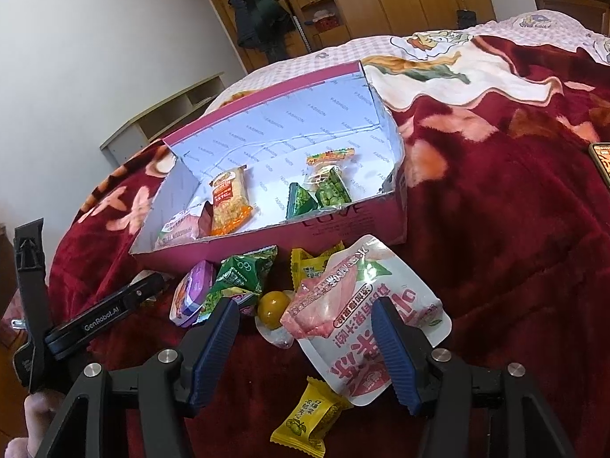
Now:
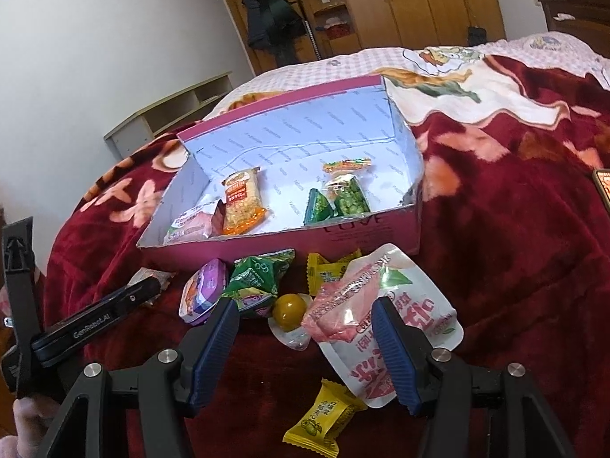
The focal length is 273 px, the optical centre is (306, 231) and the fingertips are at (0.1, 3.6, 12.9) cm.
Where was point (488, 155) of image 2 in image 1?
[476, 135]
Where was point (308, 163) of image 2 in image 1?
[294, 157]
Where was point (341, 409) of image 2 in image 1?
[326, 407]
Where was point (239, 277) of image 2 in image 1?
[222, 277]
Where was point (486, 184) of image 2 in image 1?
[473, 166]
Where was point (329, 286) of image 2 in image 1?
[309, 282]
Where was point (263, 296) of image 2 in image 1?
[245, 295]
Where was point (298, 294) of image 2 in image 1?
[283, 291]
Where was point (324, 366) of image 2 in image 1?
[305, 364]
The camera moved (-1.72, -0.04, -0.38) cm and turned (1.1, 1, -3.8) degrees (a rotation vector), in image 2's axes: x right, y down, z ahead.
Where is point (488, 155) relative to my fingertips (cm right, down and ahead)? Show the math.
In image 1: (476, 135)
Lens distortion: too large to triangulate
Estimated depth ≈ 20.3 cm
Right of the camera ≈ 16.8 cm
Down from the camera ≈ -7.0 cm
Offset = (right, down, depth) - fingertips = (16.8, -7.0, 20.3) - (0.1, 3.6, 12.9) = (16.7, -10.6, 7.4) cm
Between the fingers? no
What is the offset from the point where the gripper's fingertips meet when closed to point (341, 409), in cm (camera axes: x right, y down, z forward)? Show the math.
In image 1: (326, 407)
Lens distortion: too large to triangulate
Estimated depth ≈ 12.5 cm
Right of the camera ≈ 1.9 cm
Down from the camera ≈ 9.7 cm
Offset = (right, down, depth) - fingertips = (1.9, 9.7, 12.5) - (0.1, 3.6, 12.9) = (1.8, 6.1, -0.4) cm
Between the fingers? no
